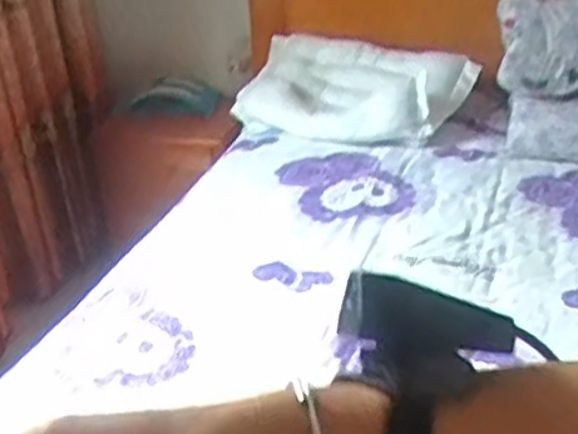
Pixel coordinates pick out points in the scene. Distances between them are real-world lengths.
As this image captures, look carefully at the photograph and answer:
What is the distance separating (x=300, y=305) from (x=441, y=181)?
0.49 meters

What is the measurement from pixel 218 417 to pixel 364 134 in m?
1.59

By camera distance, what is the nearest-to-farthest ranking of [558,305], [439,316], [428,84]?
[439,316], [558,305], [428,84]

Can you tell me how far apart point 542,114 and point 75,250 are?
54.25 inches

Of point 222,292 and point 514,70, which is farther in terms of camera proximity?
point 514,70

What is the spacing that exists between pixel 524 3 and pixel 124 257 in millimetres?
904

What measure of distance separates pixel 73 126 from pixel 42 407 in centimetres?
131.5

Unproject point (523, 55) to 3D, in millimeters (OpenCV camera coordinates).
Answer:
(473, -325, 1624)

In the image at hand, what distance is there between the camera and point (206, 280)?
145.7 cm

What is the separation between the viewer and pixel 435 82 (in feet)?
5.81

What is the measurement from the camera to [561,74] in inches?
63.25

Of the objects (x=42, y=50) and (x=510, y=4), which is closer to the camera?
(x=510, y=4)

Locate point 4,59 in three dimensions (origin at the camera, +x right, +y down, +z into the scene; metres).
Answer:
(-0.716, -0.396, 2.086)

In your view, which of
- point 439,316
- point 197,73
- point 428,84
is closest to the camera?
point 439,316

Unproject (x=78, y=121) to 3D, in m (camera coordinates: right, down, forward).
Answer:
(-0.604, -0.275, 2.369)

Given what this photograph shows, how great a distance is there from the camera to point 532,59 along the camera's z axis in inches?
63.52

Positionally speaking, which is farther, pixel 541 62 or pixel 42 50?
pixel 42 50

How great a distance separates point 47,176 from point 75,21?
43.5cm

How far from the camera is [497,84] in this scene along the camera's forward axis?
1.80 meters

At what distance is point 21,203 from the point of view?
219.6 centimetres

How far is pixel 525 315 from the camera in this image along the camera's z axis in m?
1.26

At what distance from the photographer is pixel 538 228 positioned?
146.7cm

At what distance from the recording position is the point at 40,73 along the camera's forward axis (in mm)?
2206
